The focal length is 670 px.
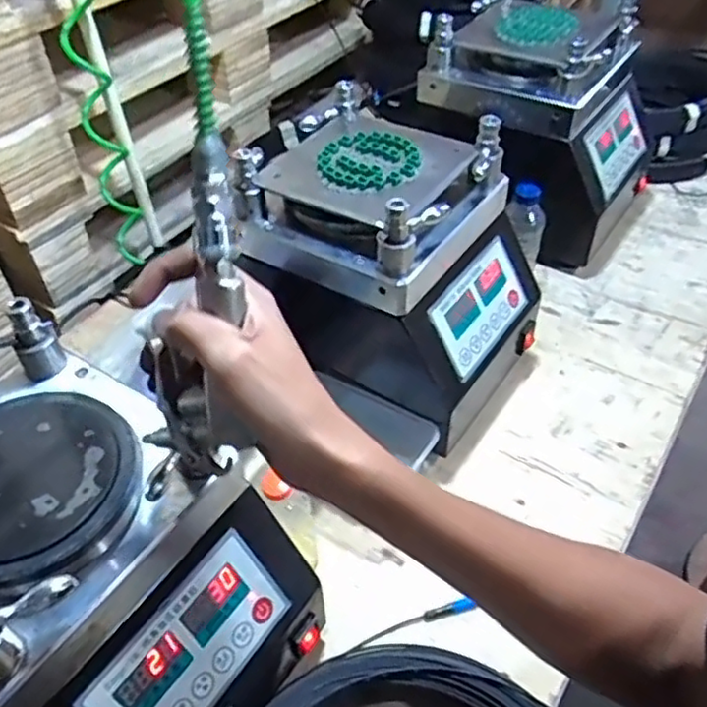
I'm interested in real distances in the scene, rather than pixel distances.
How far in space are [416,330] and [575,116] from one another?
40.2 centimetres

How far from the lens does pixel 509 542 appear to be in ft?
1.19

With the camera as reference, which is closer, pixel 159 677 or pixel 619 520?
pixel 159 677

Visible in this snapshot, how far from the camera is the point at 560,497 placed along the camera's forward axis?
0.72 meters

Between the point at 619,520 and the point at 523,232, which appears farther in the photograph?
the point at 523,232

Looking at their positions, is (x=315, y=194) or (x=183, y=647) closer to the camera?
(x=183, y=647)

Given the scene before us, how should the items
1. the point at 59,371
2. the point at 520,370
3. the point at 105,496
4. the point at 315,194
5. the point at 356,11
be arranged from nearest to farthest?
the point at 105,496, the point at 59,371, the point at 315,194, the point at 520,370, the point at 356,11

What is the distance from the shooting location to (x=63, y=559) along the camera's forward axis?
388 mm

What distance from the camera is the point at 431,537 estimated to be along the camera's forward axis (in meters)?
0.35

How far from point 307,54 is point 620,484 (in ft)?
3.29

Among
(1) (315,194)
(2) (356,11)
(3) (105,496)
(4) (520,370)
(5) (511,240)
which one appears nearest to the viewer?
(3) (105,496)

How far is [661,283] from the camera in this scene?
38.50 inches

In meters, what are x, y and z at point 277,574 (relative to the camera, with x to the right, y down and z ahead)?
(-0.060, 0.174, 0.512)

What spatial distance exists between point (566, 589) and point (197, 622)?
0.26 m

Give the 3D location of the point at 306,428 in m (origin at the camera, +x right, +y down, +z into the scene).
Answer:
(-0.024, 0.037, 0.328)

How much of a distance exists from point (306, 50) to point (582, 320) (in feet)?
2.58

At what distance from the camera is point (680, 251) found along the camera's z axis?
3.375 feet

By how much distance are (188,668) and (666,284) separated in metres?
0.83

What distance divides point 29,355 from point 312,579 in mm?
293

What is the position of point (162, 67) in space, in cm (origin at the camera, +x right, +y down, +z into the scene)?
(-29.9, -44.5, 105.1)

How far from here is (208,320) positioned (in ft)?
1.08

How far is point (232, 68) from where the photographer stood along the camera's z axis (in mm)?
1163

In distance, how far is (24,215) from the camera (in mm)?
920
